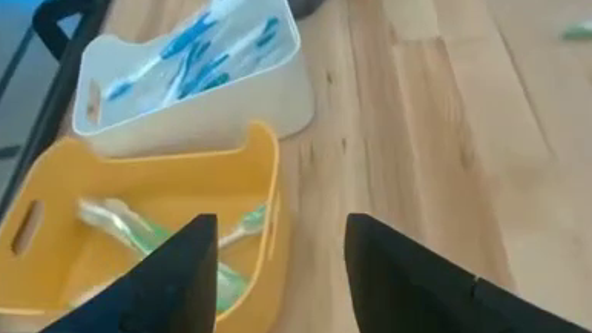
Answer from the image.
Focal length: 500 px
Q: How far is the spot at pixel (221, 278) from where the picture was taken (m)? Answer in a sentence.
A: From where the picture was taken, the spot at pixel (221, 278) is about 0.315 meters away.
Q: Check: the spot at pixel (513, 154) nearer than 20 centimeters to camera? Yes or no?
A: No
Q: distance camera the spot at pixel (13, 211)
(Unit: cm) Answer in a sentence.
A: The distance from the camera to the spot at pixel (13, 211) is 35.0 centimeters.
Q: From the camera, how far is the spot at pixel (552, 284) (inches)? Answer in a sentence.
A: Relative to the camera, the spot at pixel (552, 284) sits at a depth of 12.0 inches.
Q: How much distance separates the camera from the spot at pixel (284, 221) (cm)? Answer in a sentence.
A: In camera coordinates, the spot at pixel (284, 221) has a depth of 33.6 centimeters.
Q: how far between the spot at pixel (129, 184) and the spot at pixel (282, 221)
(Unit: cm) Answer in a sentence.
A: In the real scene, the spot at pixel (129, 184) and the spot at pixel (282, 221) are separated by 15.1 centimeters, point to point.
